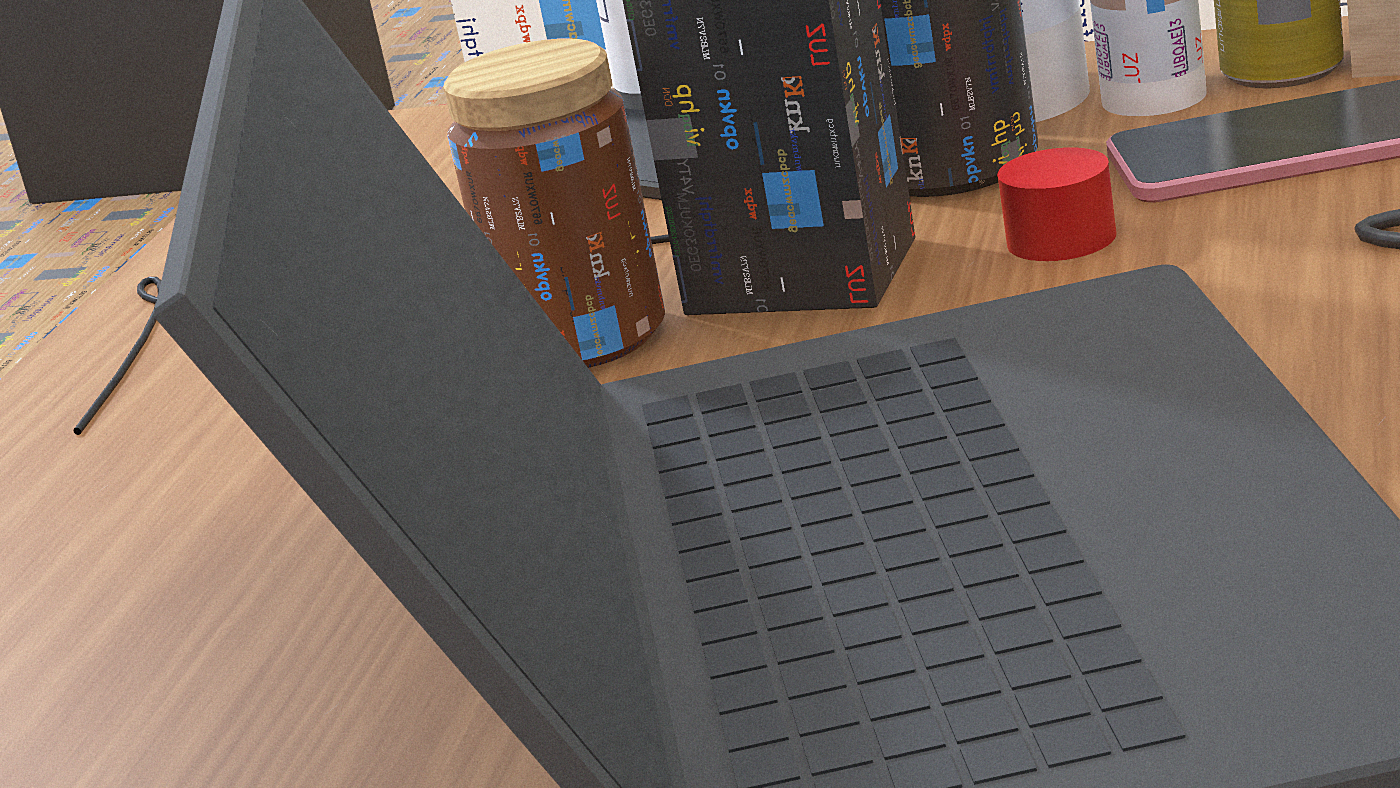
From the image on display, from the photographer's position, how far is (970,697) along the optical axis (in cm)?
63.7

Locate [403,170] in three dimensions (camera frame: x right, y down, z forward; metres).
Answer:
(-0.095, -0.071, 0.776)

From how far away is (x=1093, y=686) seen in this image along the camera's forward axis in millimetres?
631

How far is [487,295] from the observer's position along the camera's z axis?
77.6 cm

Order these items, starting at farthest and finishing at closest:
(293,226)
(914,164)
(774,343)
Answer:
(914,164) > (774,343) > (293,226)

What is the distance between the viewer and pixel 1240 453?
733 millimetres

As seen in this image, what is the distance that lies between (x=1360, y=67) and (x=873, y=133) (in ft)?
0.844

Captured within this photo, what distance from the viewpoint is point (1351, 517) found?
688 millimetres

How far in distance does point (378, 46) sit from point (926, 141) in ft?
9.494

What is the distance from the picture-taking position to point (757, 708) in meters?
0.652

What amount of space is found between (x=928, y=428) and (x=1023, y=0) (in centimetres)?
32.2

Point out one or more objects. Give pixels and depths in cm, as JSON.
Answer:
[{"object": "jar", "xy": [558, 188], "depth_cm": 87.4}]

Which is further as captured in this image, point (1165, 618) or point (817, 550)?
point (817, 550)

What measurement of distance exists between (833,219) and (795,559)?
0.212 meters

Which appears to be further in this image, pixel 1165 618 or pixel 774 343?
pixel 774 343

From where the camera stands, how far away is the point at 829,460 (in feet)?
2.544

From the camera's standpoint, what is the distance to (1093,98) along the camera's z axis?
1.081 meters

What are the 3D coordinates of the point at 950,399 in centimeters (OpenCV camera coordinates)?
(8.2, 0.2, 80.0)
